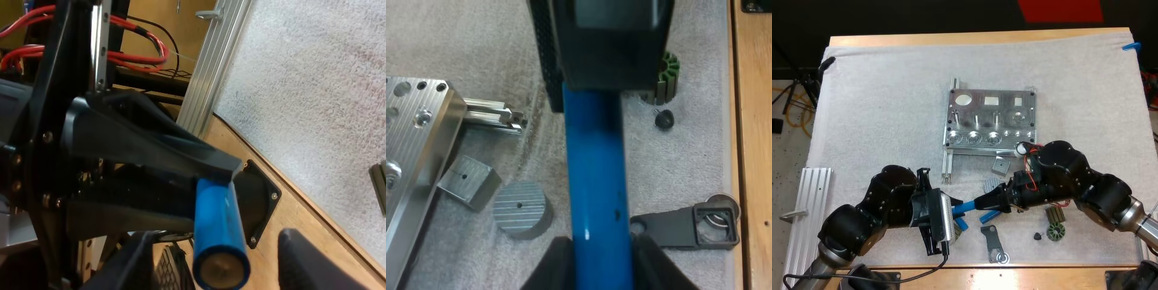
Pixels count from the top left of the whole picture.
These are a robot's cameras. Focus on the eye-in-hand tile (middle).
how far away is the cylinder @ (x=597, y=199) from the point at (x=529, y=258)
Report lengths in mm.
Estimated: 267 millimetres.
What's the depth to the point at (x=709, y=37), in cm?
Approximately 41.9 centimetres.
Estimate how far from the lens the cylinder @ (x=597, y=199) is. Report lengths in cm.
Roughly 8.8 centimetres.
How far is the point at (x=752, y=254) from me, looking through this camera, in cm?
Looks like 31.1 centimetres.
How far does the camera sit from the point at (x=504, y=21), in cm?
Depth: 47.5 centimetres.
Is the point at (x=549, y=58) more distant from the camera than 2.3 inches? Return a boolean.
True
